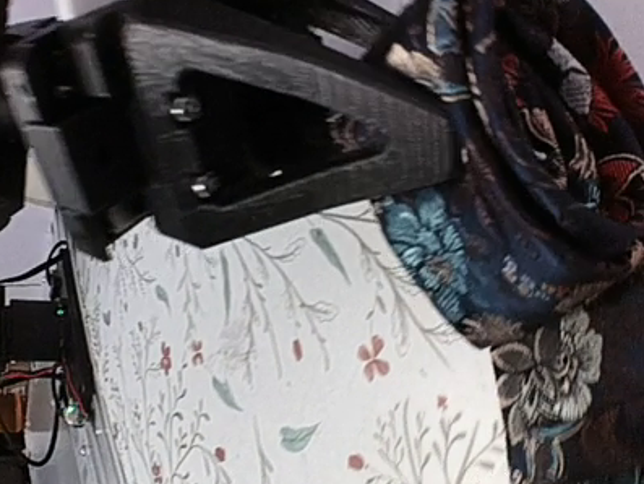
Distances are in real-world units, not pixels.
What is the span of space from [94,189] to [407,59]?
0.272 ft

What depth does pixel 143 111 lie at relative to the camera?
4.90 inches

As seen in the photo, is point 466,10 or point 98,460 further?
point 98,460

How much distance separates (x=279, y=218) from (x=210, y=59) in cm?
4.2

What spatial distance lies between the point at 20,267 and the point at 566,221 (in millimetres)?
752

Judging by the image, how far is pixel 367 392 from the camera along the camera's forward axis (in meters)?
0.172

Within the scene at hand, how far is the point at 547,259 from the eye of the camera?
0.295ft

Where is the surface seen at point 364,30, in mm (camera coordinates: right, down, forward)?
(11, -52, 129)

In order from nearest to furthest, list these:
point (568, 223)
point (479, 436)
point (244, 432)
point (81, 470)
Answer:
point (568, 223) < point (479, 436) < point (244, 432) < point (81, 470)

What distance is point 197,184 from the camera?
0.134 meters

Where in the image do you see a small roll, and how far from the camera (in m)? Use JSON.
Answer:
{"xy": [544, 129], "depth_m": 0.088}

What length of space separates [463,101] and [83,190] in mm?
93

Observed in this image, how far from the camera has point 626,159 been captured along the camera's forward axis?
9.0 centimetres

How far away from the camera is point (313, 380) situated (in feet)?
0.638

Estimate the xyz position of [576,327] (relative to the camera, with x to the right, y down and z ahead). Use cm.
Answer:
(5.5, 1.8, 11.1)

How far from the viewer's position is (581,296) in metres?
0.099

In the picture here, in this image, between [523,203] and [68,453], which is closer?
[523,203]

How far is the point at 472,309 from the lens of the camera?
11.3 cm
